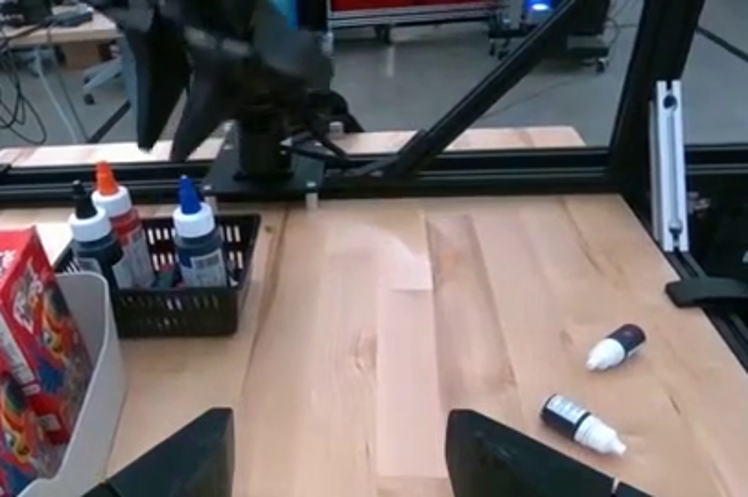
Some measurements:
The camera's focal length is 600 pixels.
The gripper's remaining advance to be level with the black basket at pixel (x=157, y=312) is 0.327 meters.
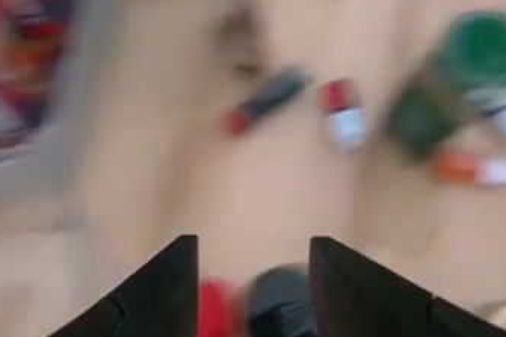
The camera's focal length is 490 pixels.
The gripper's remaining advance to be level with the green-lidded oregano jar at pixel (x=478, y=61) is 0.150 meters.
